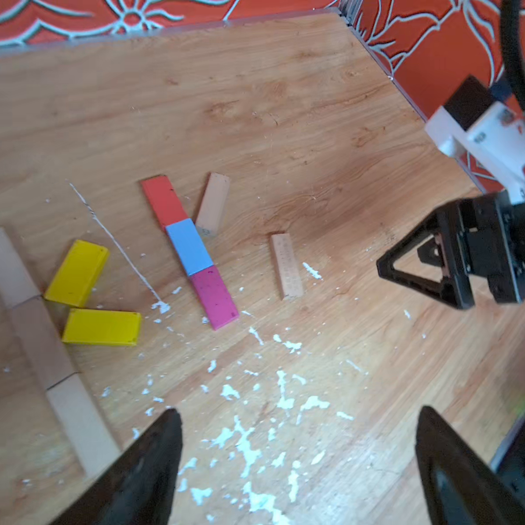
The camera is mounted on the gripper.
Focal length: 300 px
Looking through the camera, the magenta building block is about 0.313 meters away.
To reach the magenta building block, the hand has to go left.
